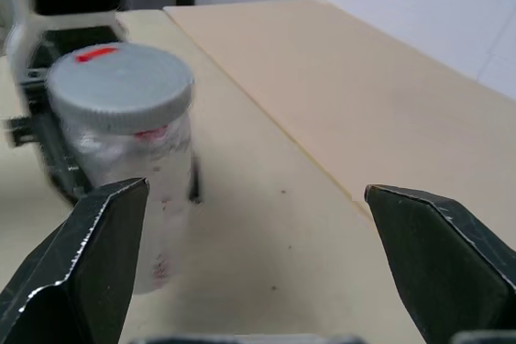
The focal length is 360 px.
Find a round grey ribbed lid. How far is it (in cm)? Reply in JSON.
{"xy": [117, 87], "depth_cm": 12.3}
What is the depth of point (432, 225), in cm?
7.3
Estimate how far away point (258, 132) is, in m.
0.424
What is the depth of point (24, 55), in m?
0.181
